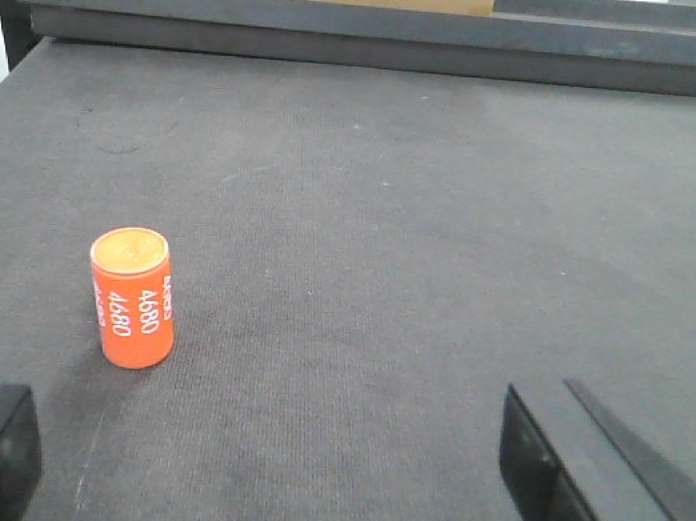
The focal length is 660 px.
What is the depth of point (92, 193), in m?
0.581
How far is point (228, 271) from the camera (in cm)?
50.7
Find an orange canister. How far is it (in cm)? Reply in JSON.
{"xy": [130, 257], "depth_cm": 38.5}
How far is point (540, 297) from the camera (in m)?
0.507
